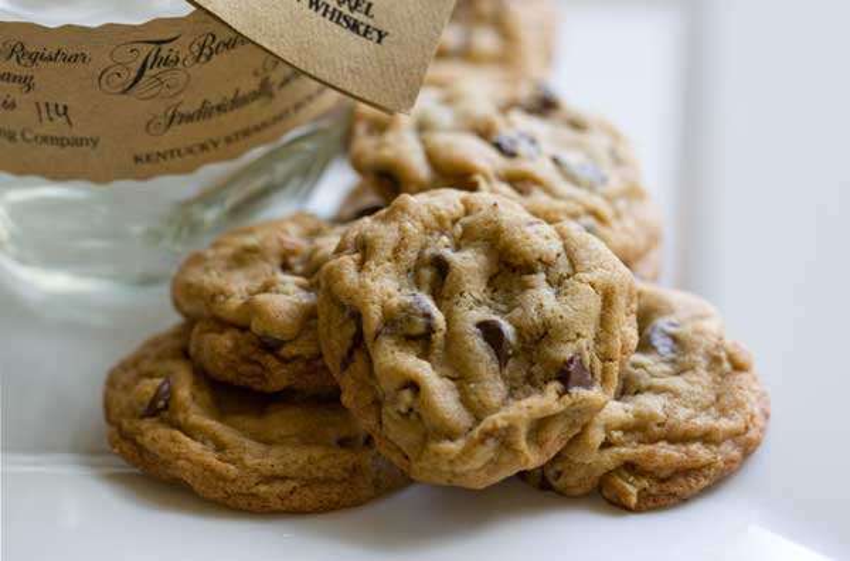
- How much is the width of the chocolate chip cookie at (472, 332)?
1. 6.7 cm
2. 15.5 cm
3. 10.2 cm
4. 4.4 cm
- 1
